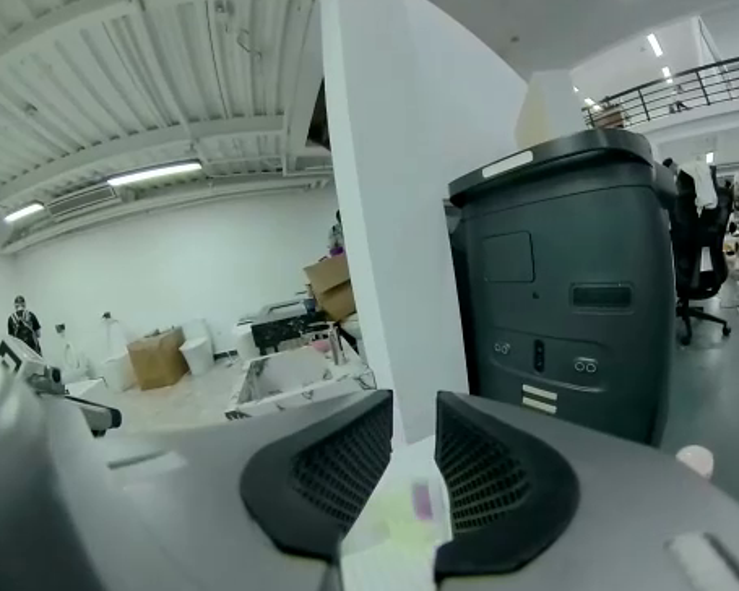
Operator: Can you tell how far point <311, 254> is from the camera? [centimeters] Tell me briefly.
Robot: The camera is separated from point <311, 254> by 414.7 cm.
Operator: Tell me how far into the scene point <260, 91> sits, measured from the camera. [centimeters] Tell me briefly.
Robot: Looking through the camera, point <260, 91> is about 192.9 cm away.
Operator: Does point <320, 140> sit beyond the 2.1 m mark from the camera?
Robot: Yes
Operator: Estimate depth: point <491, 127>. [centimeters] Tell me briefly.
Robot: Point <491, 127> lies at roughly 186.5 cm from the camera.
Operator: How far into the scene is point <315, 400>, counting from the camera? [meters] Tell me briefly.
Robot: Point <315, 400> is at a depth of 0.726 m.
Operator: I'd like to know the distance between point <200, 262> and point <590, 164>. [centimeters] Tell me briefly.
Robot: The distance of point <200, 262> from point <590, 164> is about 454.8 cm.
